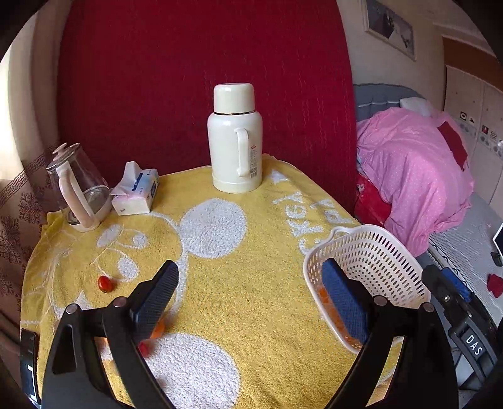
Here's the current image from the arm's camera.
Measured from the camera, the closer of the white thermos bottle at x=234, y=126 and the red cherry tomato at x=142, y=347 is the red cherry tomato.
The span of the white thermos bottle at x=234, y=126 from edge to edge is 12 cm.
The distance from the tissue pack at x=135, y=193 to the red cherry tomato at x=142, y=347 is 32 cm.
